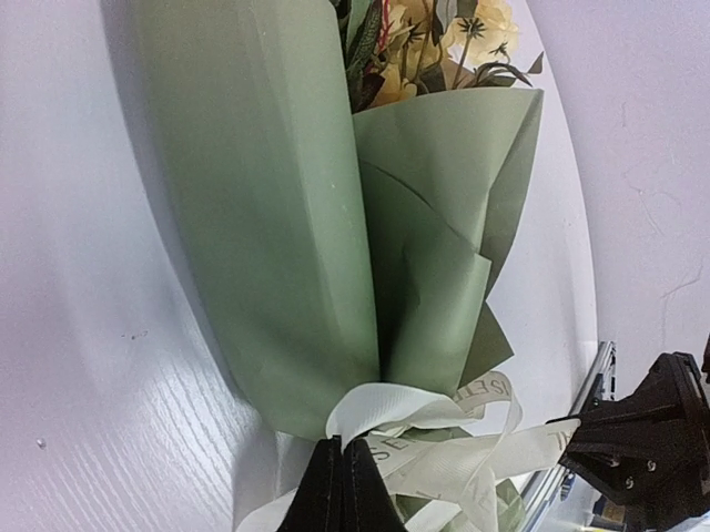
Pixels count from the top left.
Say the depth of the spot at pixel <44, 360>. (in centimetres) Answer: about 11.2cm
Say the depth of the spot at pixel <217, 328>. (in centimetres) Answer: about 15.0cm
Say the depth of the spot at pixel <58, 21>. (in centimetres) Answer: about 11.3cm
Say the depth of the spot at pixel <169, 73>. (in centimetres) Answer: about 11.0cm
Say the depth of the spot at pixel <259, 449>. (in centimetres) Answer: about 17.0cm
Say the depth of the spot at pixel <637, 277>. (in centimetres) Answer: about 57.5cm
